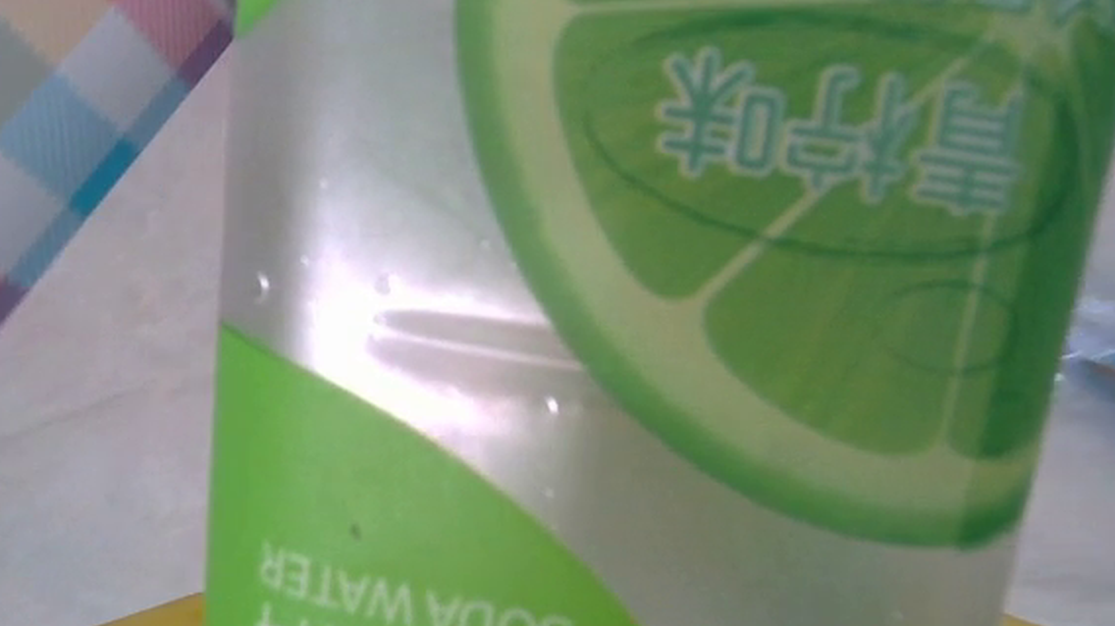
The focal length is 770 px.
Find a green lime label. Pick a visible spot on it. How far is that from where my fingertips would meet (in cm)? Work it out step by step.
Where the fingertips would meet: pixel (539, 603), depth ≈ 9.3 cm
Green lime label: pixel (796, 89), depth ≈ 5.2 cm
Ahead = object depth − fingertip depth = 5.2 − 9.3 = -4.1 cm
Right of the fingertips ≈ 1.7 cm
Down from the fingertips ≈ -5.0 cm
Distance = √(ahead² + right² + down²) = √((-4.1)² + 1.7² + (-5.0)²) = 6.7 cm
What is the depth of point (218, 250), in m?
0.603
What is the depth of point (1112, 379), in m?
0.355
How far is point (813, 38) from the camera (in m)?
0.051
